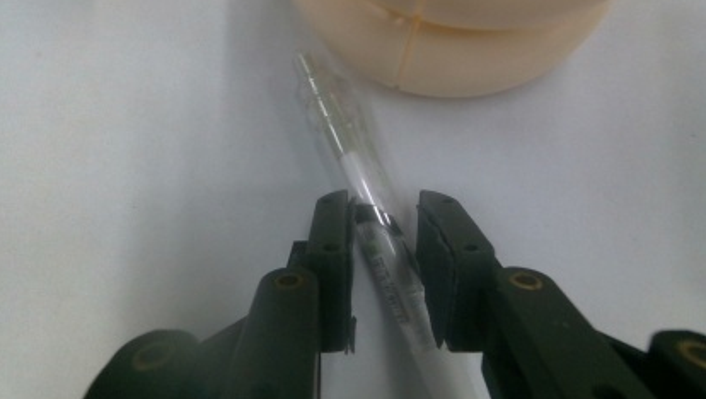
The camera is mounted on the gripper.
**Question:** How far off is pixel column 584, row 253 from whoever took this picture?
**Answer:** The camera is 0.113 m from pixel column 584, row 253.

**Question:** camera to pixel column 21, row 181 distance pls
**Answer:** Maybe 0.115 m.

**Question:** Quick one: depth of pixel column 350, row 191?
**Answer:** It's 0.111 m away.

